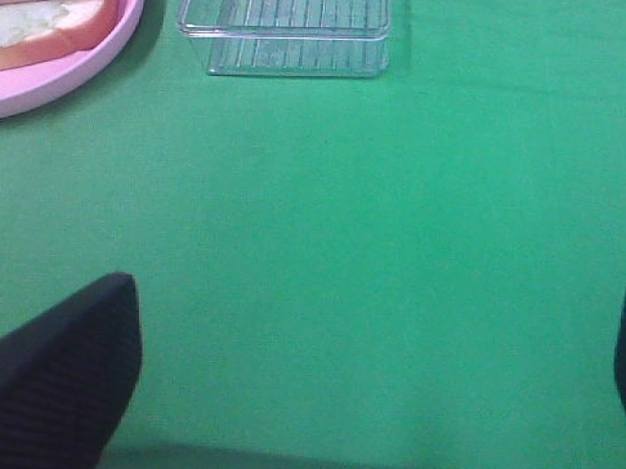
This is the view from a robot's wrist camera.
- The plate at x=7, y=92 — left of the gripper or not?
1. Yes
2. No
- 1. Yes
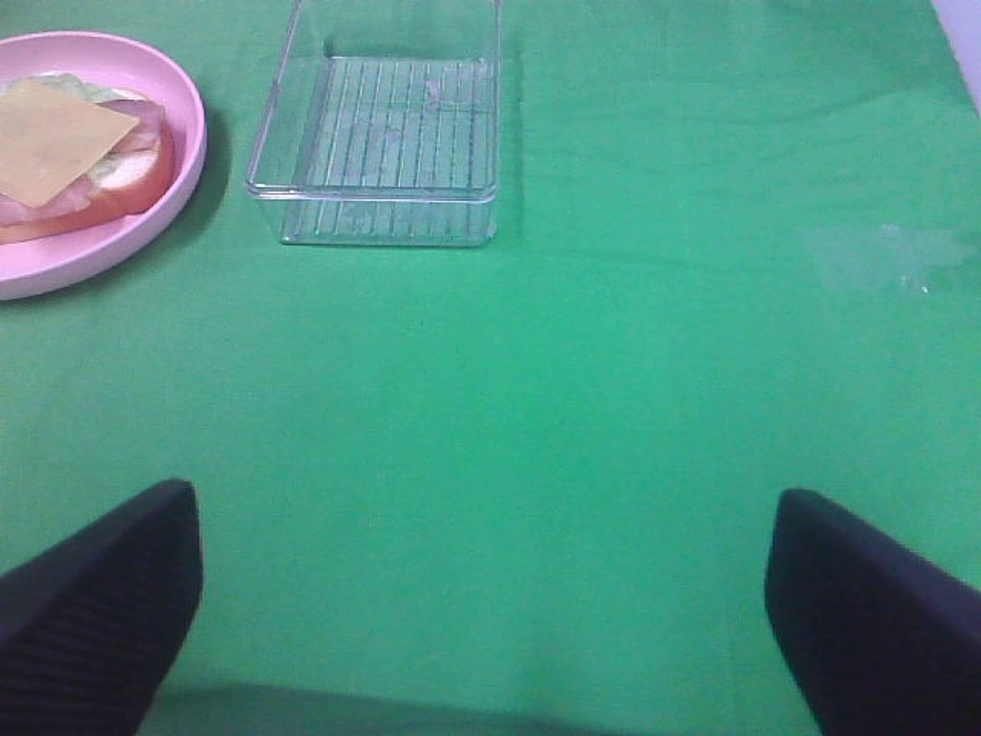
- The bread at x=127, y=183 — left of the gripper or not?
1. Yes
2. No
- 1. Yes
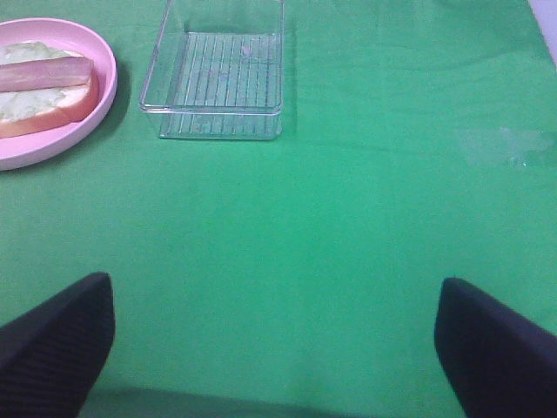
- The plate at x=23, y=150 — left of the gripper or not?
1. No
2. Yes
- 2. Yes
